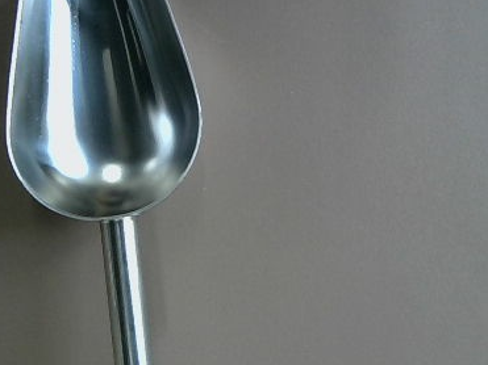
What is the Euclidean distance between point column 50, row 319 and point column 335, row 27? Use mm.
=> 230 mm
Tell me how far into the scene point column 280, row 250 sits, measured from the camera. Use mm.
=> 346 mm
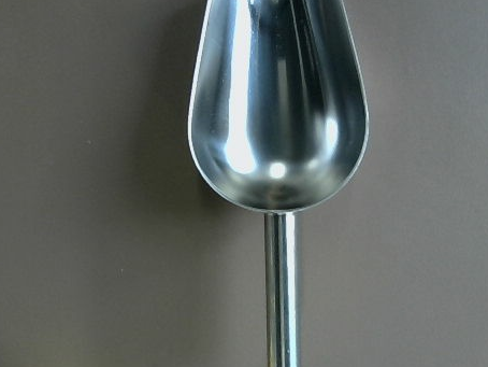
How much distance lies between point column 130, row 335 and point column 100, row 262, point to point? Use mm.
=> 52 mm
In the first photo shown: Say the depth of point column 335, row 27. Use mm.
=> 338 mm
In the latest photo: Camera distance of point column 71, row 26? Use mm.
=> 315 mm
